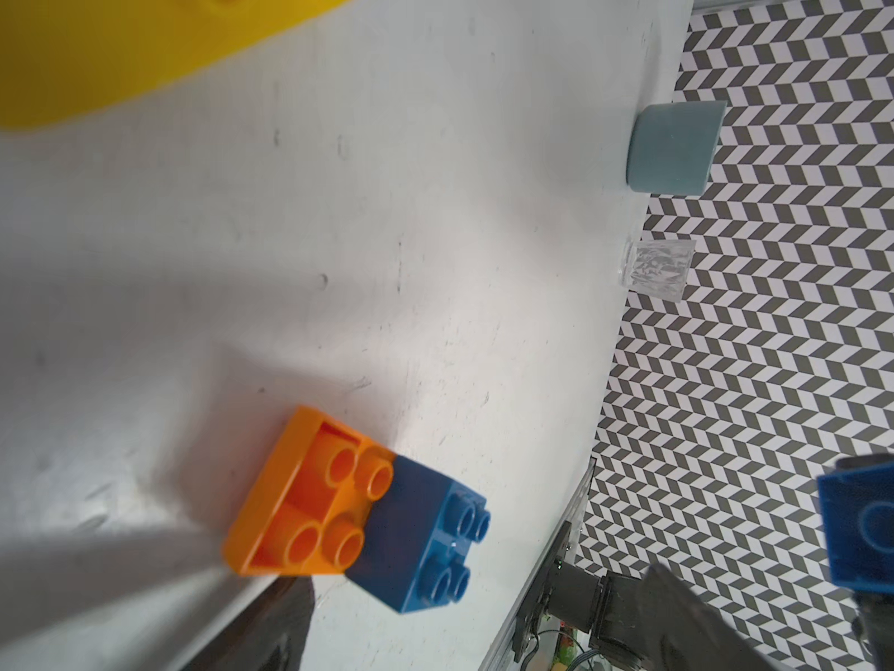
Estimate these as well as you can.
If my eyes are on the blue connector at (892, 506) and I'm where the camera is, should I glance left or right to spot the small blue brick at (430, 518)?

left

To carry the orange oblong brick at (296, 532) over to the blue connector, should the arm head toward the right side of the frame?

yes

